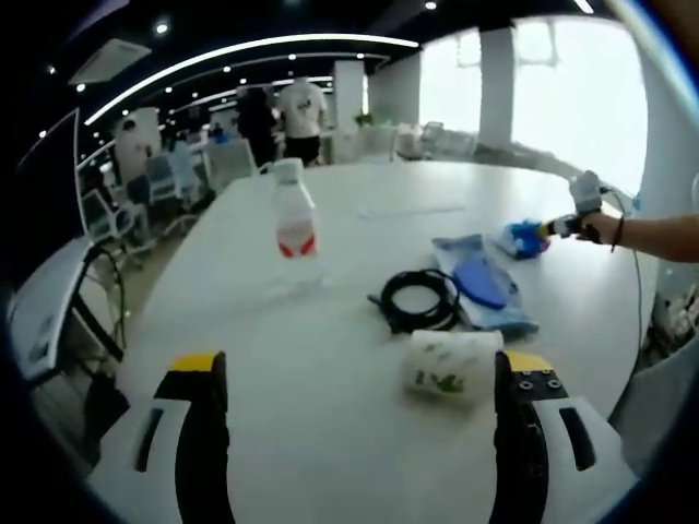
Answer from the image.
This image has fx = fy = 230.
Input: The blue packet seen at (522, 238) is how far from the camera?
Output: 38.1cm.
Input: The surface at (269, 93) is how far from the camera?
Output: 206.7cm.
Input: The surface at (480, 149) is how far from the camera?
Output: 224.6cm.
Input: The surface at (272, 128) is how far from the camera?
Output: 216.2cm.
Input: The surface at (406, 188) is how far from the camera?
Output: 70.0cm.
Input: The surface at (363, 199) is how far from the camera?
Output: 61.5cm.
